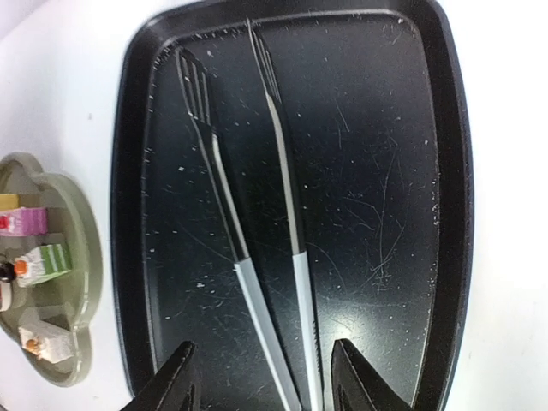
Input: How far does the tray at <411, 215> sit from the gripper fingertips? No need to be exact.
Output: 0.13 meters
